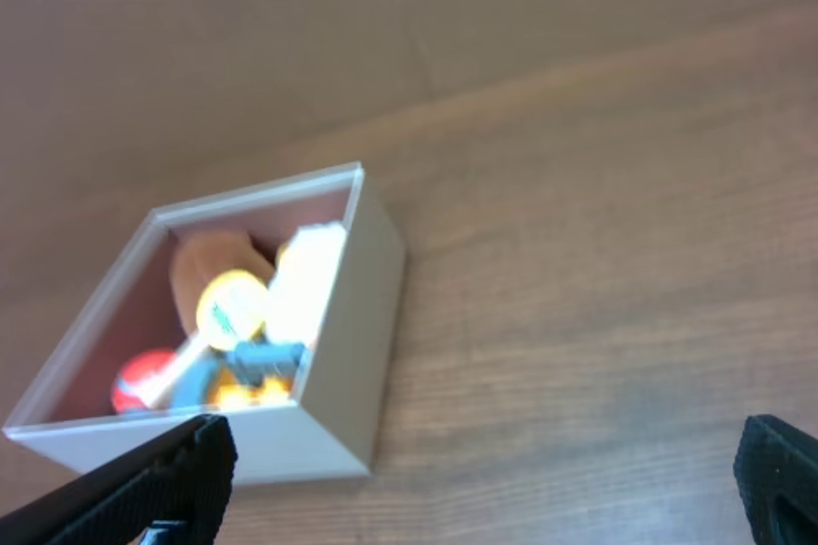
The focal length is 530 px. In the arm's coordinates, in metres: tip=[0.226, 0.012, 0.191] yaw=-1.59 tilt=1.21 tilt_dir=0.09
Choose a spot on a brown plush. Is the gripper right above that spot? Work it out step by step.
Brown plush: at (215, 252)
Going straight down, the gripper lands: below the image
Offset right in the image ~ -0.239 m
Offset up in the image ~ 0.227 m
Image right, in the arm's axes = (cos(yaw), sin(yaw)) = (cos(-1.59), sin(-1.59)) = (-0.019, -1.000)
Image up, in the arm's axes = (-sin(yaw), cos(yaw)) = (1.000, -0.019)
Move = offset right * image right + offset up * image up = -0.239 * (-0.019, -1.000) + 0.227 * (1.000, -0.019) = (0.232, 0.235) m
New position = tip + move = (0.226, 0.012) + (0.232, 0.235) = (0.458, 0.247) m
Length of the move = sqrt(0.232**2 + 0.235**2) = 0.330 m
Lined up (within 0.02 m)? 0.330 >= 0.02, so no
